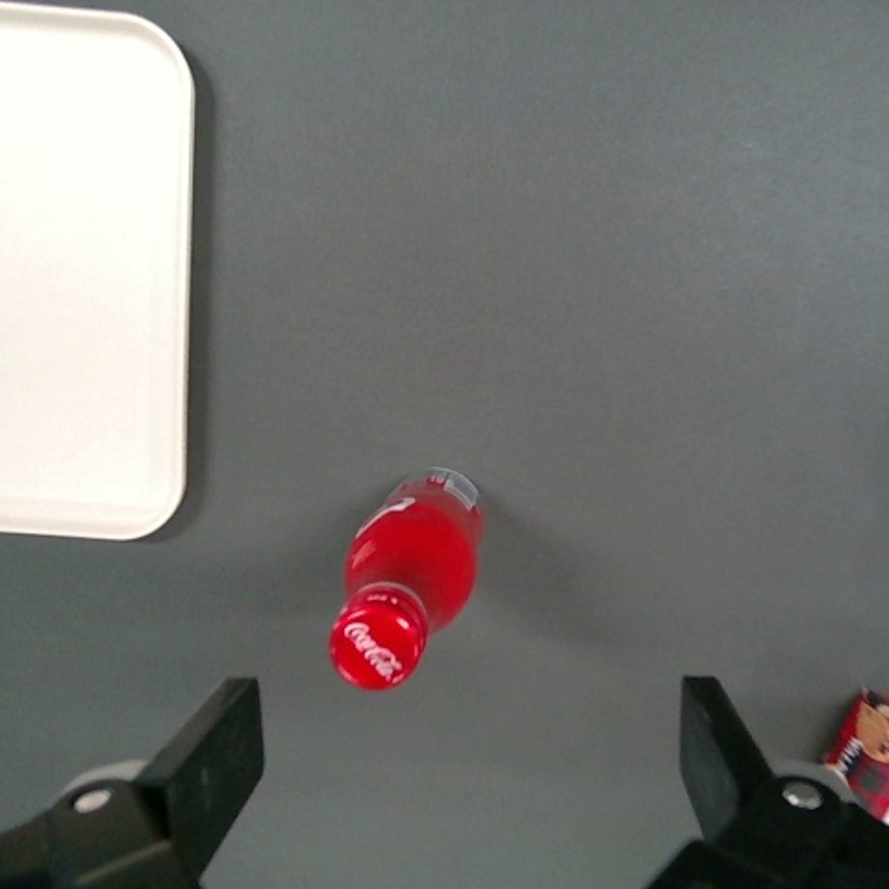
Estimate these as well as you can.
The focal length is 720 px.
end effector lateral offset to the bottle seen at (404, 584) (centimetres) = left: 3
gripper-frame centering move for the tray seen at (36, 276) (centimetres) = left: 24, up: 11
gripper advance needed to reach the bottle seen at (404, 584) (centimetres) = 9
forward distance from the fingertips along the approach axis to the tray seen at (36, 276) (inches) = 9
